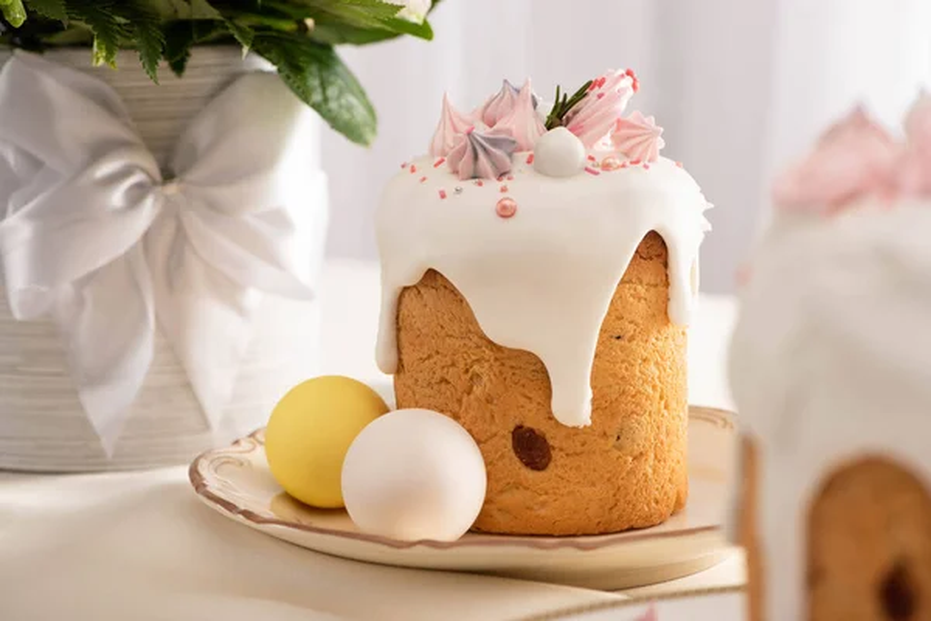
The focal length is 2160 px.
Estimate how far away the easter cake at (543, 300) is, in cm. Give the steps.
Edge pixels: (529, 83), (529, 534)
Actual size ≈ 14.2 cm
Size in pixels = 534 - 83 = 451 px
Depth = focal length × actual size / size in pixels = 2160 × 14.2 / 451 = 68.0 cm
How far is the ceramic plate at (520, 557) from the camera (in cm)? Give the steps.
Edge pixels: (195, 493), (733, 462)
Actual size ≈ 15.6 cm
Size in pixels = √((733 - 195)² + (493 - 462)²) = 539 px
Depth = focal length × actual size / size in pixels = 2160 × 15.6 / 539 = 62.5 cm
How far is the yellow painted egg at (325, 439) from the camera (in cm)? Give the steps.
Edge pixels: (352, 378), (294, 498)
Actual size ≈ 4.4 cm
Size in pixels = √((352 - 294)² + (498 - 378)²) = 133 px
Depth = focal length × actual size / size in pixels = 2160 × 4.4 / 133 = 71.5 cm
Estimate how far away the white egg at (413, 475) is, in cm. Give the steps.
Edge pixels: (340, 476), (487, 477)
Actual size ≈ 4.4 cm
Size in pixels = √((487 - 340)² + (477 - 476)²) = 147 px
Depth = focal length × actual size / size in pixels = 2160 × 4.4 / 147 = 64.7 cm
